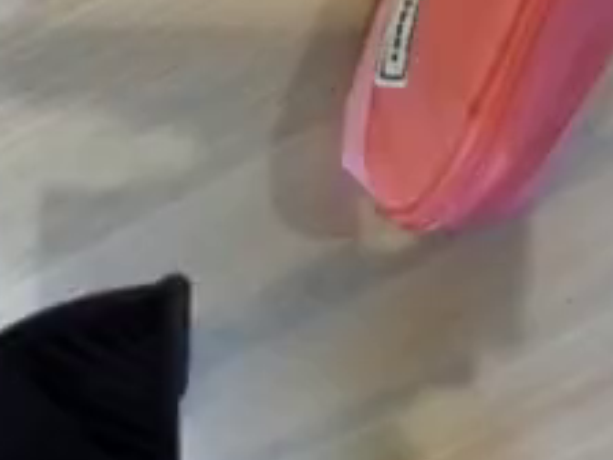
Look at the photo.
Check whether the point at (223, 444) lies at a greater depth than the point at (499, 146). Yes or no?
Yes
depth of the point at (91, 64)
Tell me briefly.
It's 14.6 in away.
Estimate the distance between the camera and the point at (436, 83). Tell me briefly.
Roughly 13.2 in from the viewpoint.
Tell me the distance from the viewpoint to the point at (285, 395). Tell me briefly.
That's 15.8 in.
Estimate depth: the point at (157, 206). Tell me briefly.
15.0 in or so.
What depth does the camera see the point at (570, 305) at? Tell me briefly.
Maybe 16.4 in.
